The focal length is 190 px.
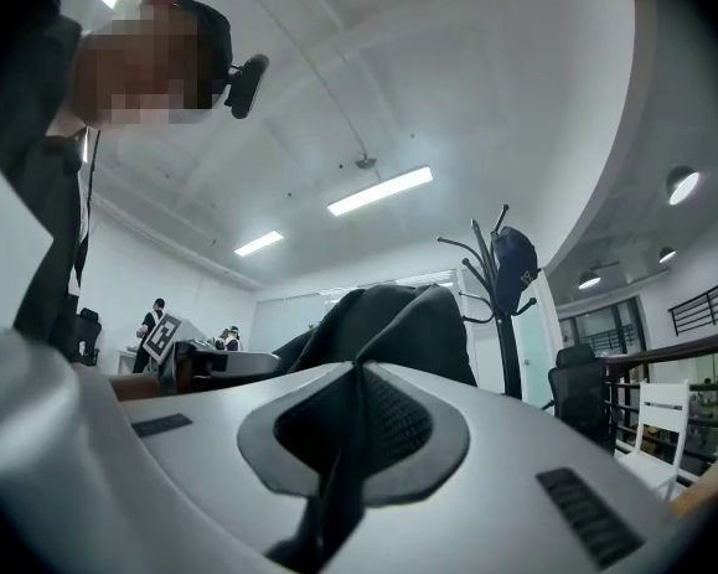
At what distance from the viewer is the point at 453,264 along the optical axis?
96.18 inches

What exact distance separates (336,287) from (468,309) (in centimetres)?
211.5

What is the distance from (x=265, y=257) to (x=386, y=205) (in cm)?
308.3

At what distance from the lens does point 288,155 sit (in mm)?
2205

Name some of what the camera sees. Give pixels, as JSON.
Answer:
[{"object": "coat rack", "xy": [507, 321]}]

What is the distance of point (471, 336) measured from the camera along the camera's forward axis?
2.043 metres

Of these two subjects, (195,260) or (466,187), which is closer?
(466,187)

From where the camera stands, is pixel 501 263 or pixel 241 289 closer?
pixel 501 263

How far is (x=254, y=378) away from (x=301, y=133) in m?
2.771

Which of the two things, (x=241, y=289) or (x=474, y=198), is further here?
(x=241, y=289)

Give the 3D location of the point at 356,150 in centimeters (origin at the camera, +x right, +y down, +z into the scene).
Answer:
(-4.2, -183.2, 215.7)

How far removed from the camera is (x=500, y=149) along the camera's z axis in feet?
5.639

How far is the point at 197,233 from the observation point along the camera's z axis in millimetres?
3247

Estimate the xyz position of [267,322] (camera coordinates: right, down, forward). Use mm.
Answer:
(-1995, 799, 3843)

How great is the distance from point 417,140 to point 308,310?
127.42 inches

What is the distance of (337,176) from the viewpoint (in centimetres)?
255.4

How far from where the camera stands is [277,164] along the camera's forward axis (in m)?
2.323

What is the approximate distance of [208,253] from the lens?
11.336 feet
